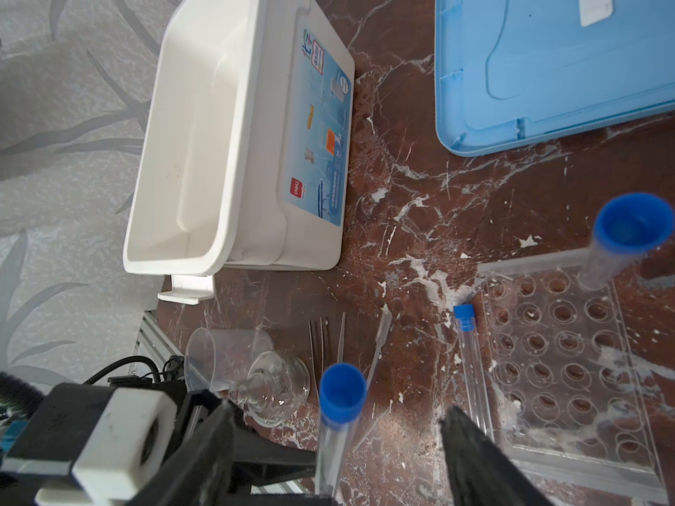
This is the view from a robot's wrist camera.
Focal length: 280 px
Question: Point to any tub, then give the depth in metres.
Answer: (x=211, y=131), 0.43 m

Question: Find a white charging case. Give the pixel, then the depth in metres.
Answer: No white charging case in view, so I can't say.

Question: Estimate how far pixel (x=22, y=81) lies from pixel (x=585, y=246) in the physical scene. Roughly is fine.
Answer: 0.86 m.

